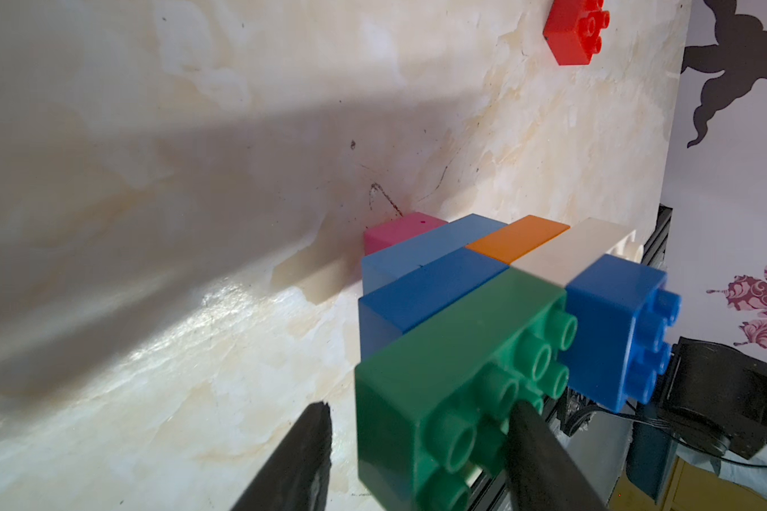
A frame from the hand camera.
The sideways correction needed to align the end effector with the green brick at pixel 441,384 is 0.006 metres to the right.
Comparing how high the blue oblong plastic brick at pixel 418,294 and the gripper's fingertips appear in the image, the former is higher.
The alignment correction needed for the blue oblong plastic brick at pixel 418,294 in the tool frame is 0.002 metres to the right and 0.019 metres up.
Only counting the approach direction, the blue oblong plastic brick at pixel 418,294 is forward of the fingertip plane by 0.026 metres.
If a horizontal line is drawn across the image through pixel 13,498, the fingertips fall above it.
